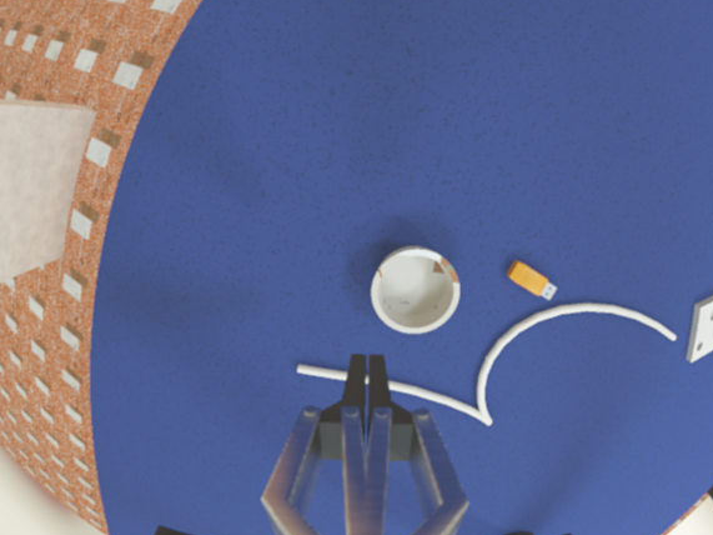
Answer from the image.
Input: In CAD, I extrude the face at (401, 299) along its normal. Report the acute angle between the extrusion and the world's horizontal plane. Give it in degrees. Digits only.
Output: 90
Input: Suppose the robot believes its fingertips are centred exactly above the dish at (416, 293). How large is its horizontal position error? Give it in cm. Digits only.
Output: 3
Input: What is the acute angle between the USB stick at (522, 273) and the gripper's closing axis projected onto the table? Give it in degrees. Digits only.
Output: 25
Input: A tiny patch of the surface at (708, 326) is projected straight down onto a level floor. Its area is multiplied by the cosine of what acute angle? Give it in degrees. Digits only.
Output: 1
